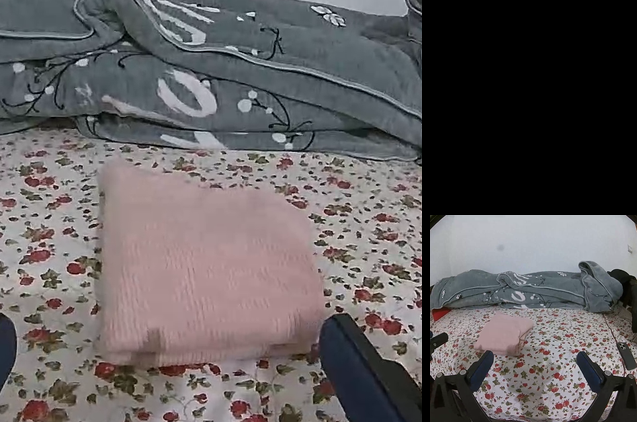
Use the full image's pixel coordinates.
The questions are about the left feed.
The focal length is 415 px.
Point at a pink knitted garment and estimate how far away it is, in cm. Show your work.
Position in the image: (205, 266)
Edge pixels: (101, 263), (318, 268)
Size in pixels = sqrt((318 - 101)**2 + (268 - 263)**2) = 217 px
Real size ~ 18.8 cm
Depth = focal length * real size / size in pixels = 415 * 18.8 / 217 = 36.0 cm
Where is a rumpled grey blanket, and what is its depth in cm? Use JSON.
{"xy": [107, 73], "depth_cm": 59.2}
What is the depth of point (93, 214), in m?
0.49
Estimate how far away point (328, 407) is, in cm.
28.2
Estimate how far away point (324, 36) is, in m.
0.70
